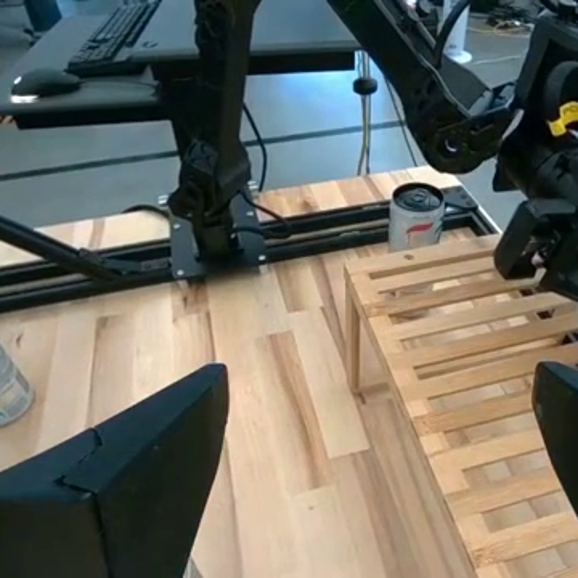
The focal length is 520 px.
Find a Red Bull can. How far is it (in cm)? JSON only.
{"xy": [418, 201], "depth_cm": 54.3}
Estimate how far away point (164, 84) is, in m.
0.98
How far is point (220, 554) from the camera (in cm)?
43.1
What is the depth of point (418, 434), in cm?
32.5
